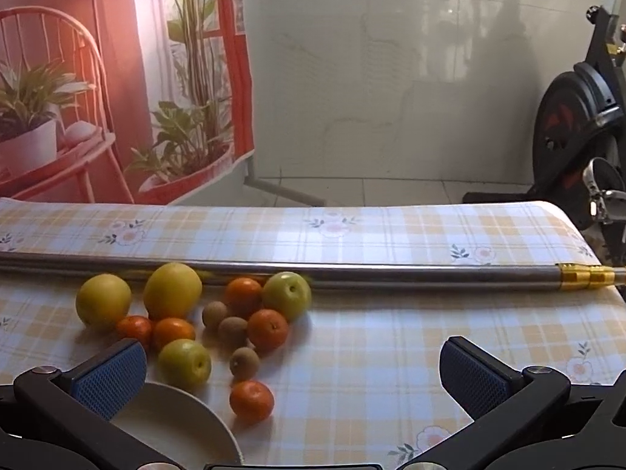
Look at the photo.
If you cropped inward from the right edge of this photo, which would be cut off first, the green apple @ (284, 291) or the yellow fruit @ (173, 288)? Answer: the green apple
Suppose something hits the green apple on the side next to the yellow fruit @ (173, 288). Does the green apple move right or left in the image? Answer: right
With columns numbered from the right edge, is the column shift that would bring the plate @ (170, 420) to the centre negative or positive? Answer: negative
